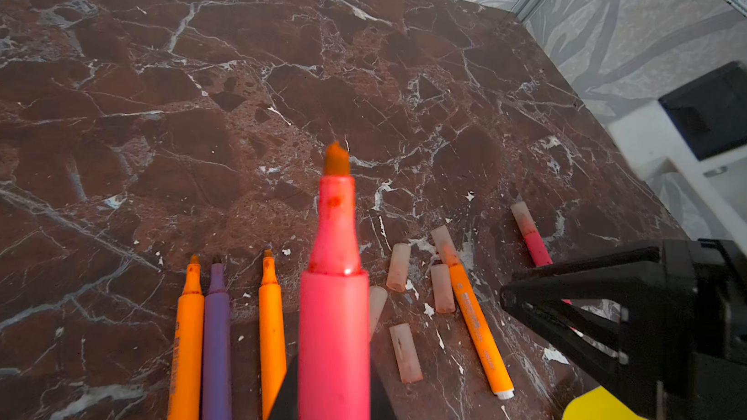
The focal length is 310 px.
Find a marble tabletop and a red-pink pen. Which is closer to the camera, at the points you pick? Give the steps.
Marble tabletop: pixel (135, 67), depth ≈ 27.2 cm
Red-pink pen: pixel (334, 300), depth ≈ 6.1 cm
Compare the depths: 6.1 < 27.2
Closer: red-pink pen
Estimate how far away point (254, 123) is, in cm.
28.8
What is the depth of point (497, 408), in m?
0.238
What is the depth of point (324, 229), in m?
0.064
